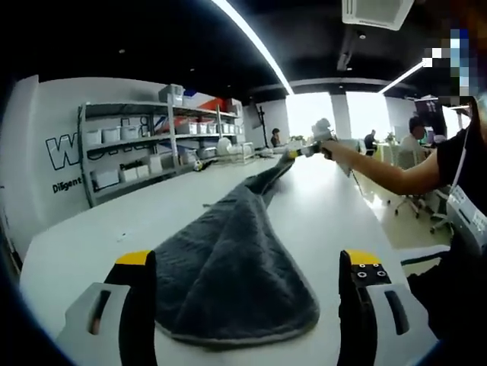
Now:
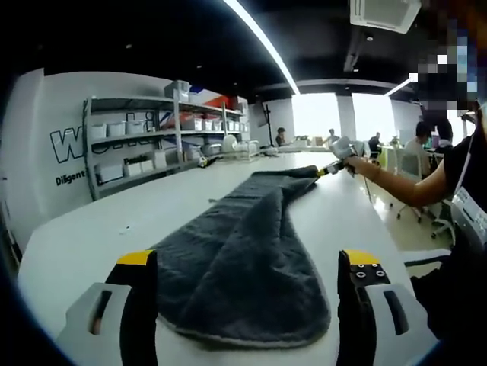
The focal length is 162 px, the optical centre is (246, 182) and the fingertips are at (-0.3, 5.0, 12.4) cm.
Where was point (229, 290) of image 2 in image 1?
[220, 294]
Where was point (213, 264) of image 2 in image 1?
[205, 270]
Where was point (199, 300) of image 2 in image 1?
[191, 306]
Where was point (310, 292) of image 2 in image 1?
[292, 286]
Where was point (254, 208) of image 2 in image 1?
[242, 211]
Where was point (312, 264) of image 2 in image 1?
[292, 262]
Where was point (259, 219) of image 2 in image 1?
[246, 221]
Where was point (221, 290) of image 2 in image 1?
[211, 293]
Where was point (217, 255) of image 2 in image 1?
[207, 260]
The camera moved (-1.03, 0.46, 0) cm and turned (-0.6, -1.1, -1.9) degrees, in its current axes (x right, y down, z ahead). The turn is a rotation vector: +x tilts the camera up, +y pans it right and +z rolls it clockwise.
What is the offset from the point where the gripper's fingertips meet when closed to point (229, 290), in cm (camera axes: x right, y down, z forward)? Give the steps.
In image 1: (220, 294)
Lens distortion: too large to triangulate
Estimated depth ≈ 15.9 cm
Right of the camera ≈ -2.0 cm
Down from the camera ≈ 12.7 cm
Offset = (right, down, depth) − fingertips = (-2.0, 12.7, 15.9) − (-0.3, 5.0, 12.4) = (-1.7, 7.7, 3.5) cm
Between the fingers? no
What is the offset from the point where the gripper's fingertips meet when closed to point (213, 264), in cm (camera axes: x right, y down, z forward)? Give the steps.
In image 1: (205, 270)
Lens distortion: too large to triangulate
Estimated depth ≈ 19.7 cm
Right of the camera ≈ -4.5 cm
Down from the camera ≈ 11.3 cm
Offset = (right, down, depth) − fingertips = (-4.5, 11.3, 19.7) − (-0.3, 5.0, 12.4) = (-4.2, 6.3, 7.3) cm
Between the fingers? no
